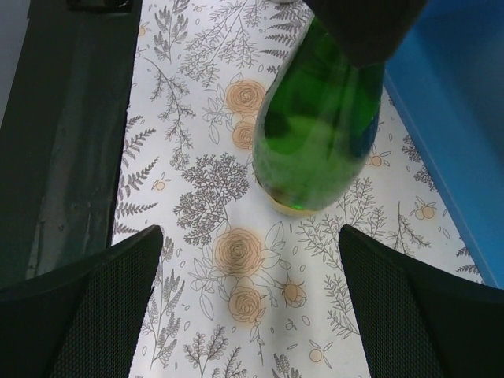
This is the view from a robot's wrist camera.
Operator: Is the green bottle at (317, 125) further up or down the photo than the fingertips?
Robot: Up.
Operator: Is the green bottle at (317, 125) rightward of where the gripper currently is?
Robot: Yes.
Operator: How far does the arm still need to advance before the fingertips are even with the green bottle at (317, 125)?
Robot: 1.0 in.
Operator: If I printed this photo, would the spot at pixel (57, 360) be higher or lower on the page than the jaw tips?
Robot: Lower.
